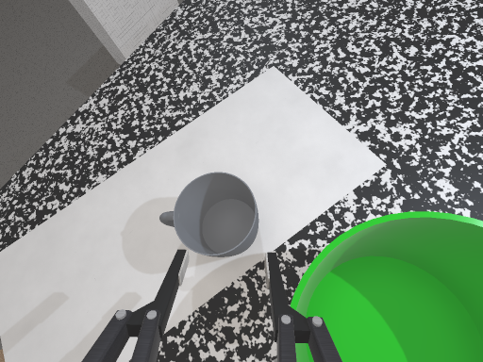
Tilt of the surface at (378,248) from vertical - 14°
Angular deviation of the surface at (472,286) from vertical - 13°
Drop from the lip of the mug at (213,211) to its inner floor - 3 in
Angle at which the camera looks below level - 66°
